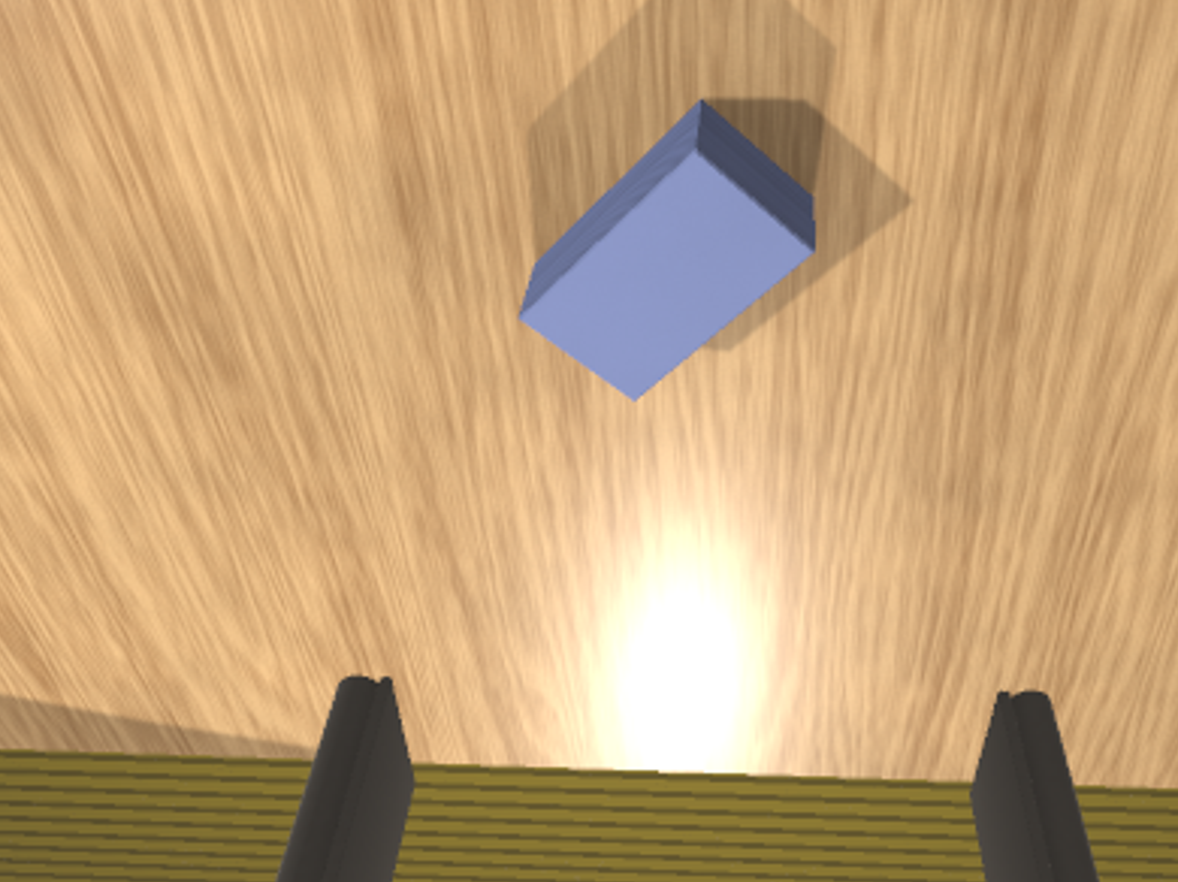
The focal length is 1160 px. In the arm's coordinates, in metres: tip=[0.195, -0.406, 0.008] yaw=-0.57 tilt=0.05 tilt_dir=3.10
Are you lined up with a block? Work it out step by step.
Block: pixel (672, 255)
Going straight down, the gripper lands at: (726, 254)
Gap right in the image ≈ -0.009 m
Gap up in the image ≈ 0.000 m
Image right, in the arm's axes = (cos(yaw), sin(yaw)) = (cos(-0.57), sin(-0.57)) = (0.842, -0.540)
Image up, in the arm's axes = (-sin(yaw), cos(yaw)) = (0.540, 0.842)
Move = gap right · image right + gap up · image up = -0.009 · (0.842, -0.540) + 0.000 · (0.540, 0.842) = (-0.008, 0.005) m
New position = tip + move = (0.195, -0.406) + (-0.008, 0.005) = (0.187, -0.401) m
Distance to move = √((-0.008)² + 0.005²) = 0.009 m
Lined up (within 0.02 m)? 0.009 < 0.02, so yes
